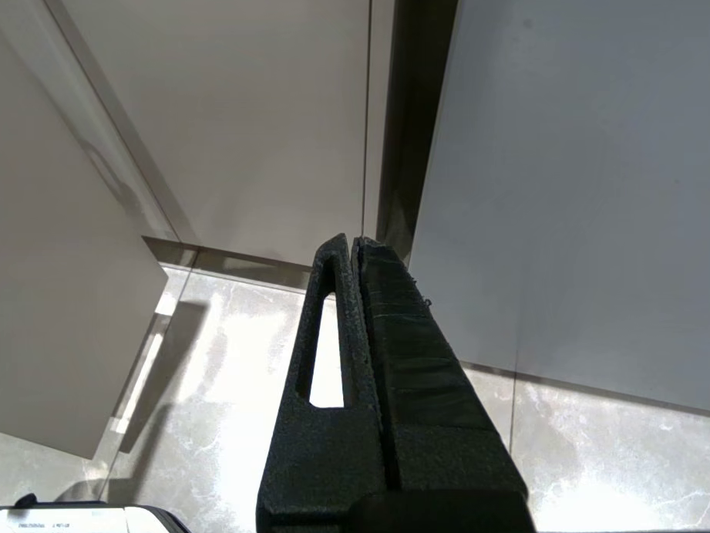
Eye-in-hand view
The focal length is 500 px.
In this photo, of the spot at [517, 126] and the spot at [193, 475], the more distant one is the spot at [193, 475].
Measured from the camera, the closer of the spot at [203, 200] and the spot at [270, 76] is the spot at [270, 76].
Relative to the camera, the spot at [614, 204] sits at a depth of 36 cm.
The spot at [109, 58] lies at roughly 38 cm from the camera.
